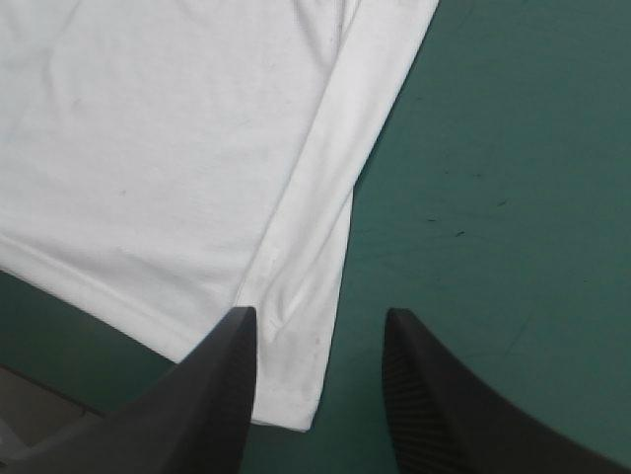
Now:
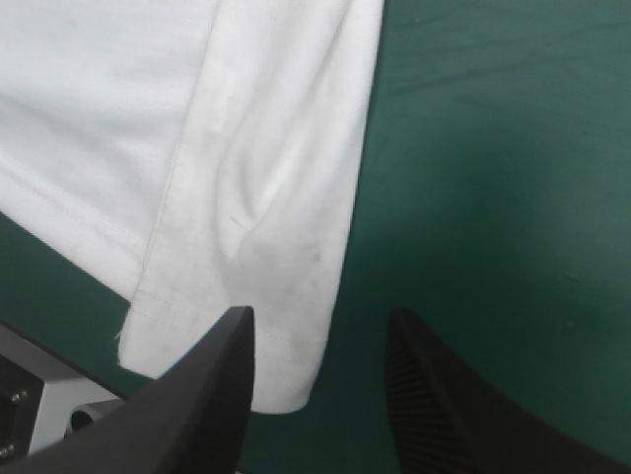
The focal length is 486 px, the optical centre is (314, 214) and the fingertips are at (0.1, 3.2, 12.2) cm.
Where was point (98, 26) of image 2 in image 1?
[199, 225]
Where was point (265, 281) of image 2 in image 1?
[289, 355]
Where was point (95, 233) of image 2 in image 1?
[179, 338]
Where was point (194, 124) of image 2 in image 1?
[253, 273]
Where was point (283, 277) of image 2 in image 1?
[299, 352]
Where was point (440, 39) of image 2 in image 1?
[375, 238]
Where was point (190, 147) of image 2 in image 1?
[249, 284]
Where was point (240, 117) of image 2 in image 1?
[279, 269]
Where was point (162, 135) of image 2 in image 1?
[229, 280]
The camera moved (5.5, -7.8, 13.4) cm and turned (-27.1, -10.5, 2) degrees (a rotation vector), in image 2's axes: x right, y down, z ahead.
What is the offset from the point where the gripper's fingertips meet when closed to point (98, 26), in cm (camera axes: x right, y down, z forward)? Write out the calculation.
Same point in image 1: (199, 225)
Lens distortion: small
With the camera's turn undone = (199, 225) rotated by (27.1, 10.5, -2) degrees = (281, -15)
Parallax in x = 281 - 98 = 183 px
Pixels from centre = 281 - 314 = -33 px
Depth = (focal length × move right - pixels from centre × move ahead) / parallax = (486 × 5.5 - (-33) × 13.4) / 183 = (2673 - (-442.2)) / 183 = 3115.2 / 183 = 17.0 cm
Right of the camera = (x - centre x) × depth / focal length = (98 - 314) × 17.0 / 486 = -7.6 cm
Down from the camera = (y - centre y) × depth / focal length = (26 - 214) × 17.0 / 486 = -6.6 cm
Offset = (right, down, depth) - fingertips = (-7.6, -6.6, 17.0) - (0.1, 3.2, 12.2) = (-7.7, -9.8, 4.8) cm
Between the fingers? no
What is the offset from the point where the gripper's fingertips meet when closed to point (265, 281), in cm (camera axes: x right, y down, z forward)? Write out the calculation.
Same point in image 1: (289, 355)
Lens distortion: small
With the camera's turn undone = (289, 355) rotated by (27.1, 10.5, -2) degrees = (381, 119)
Parallax in y = 119 - 281 = -162 px
Pixels from centre = 119 - 214 = -95 px
Depth = (focal length × move down - pixels from centre × move ahead) / parallax = (486 × (-7.8) - (-95) × 13.4) / (-162) = (-3790.8 - (-1273)) / (-162) = -2517.8 / (-162) = 15.5 cm
Right of the camera = (x - centre x) × depth / focal length = (265 - 314) × 15.5 / 486 = -1.6 cm
Down from the camera = (y - centre y) × depth / focal length = (281 - 214) × 15.5 / 486 = 2.1 cm
Offset = (right, down, depth) - fingertips = (-1.6, 2.1, 15.5) - (0.1, 3.2, 12.2) = (-1.7, -1.1, 3.3) cm
Between the fingers? no
